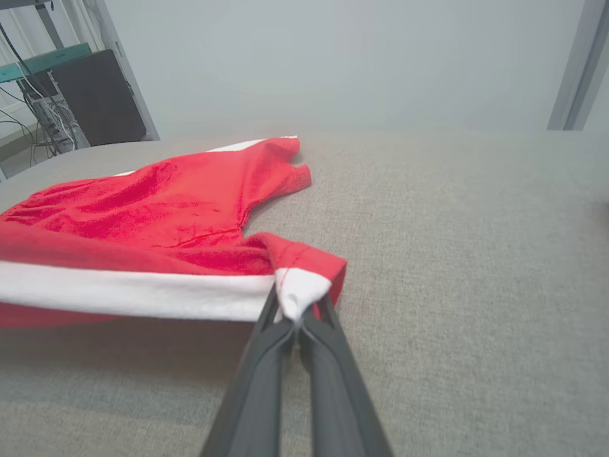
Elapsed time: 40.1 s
Q1. What's the depth of the surface at (472, 214) in this frame in inches? Digits only.
A1. 9.8

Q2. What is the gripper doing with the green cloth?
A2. The cloth is red and white, not green, and the gripper is holding its edge.

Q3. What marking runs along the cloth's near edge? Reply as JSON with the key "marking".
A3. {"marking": "white stripe"}

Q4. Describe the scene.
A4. A gripper with two dark fingers is holding the edge of a red and white piece of fabric, which lies on a grey textured surface. Behind it is a plain pale wall or panel. At the upper left there is a dark boxy object with loose cables.

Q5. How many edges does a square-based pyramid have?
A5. Eight edges

Q6. Is the surface at (584, 396) located more distant from the camera compared to the garment at pixel (173, 203)? Reply YES or NO.
A6. NO

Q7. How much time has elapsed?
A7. 40.1 s

